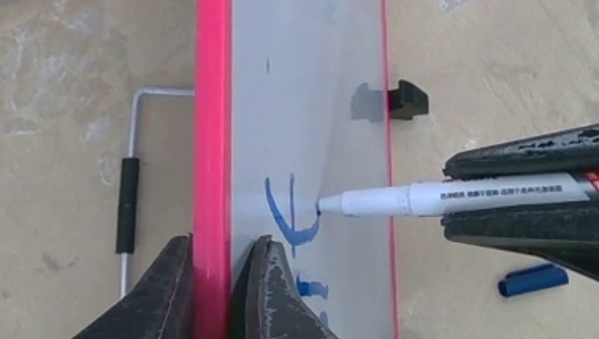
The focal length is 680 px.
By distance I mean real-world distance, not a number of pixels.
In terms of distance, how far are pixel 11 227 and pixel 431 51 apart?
0.894ft

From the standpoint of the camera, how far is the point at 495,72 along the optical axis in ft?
1.455

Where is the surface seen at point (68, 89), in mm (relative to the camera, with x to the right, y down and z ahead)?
(-132, -46, 380)

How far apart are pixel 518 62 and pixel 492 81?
0.024 metres

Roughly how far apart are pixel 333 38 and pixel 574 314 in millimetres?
277

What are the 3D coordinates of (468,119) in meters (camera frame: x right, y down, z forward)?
(0.105, -0.032, 0.434)

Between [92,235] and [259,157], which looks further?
[92,235]

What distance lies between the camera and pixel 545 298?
16.79 inches

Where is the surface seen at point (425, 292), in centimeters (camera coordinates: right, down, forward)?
(7.4, 7.2, 40.9)

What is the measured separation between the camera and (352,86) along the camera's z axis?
0.936 ft

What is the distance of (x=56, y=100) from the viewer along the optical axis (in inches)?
14.84

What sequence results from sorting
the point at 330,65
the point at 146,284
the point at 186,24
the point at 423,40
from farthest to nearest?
1. the point at 423,40
2. the point at 186,24
3. the point at 330,65
4. the point at 146,284

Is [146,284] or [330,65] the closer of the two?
[146,284]

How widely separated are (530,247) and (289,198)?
0.211ft

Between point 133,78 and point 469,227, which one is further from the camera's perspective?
point 133,78

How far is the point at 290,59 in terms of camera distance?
7.23 inches

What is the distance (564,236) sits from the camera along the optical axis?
0.166 metres

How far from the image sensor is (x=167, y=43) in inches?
15.61

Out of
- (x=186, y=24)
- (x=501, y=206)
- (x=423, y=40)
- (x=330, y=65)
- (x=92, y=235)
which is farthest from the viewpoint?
(x=423, y=40)

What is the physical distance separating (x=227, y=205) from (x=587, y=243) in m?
0.089

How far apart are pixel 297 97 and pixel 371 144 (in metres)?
0.151

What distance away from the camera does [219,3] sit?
0.432ft

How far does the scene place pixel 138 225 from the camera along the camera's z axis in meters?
0.377
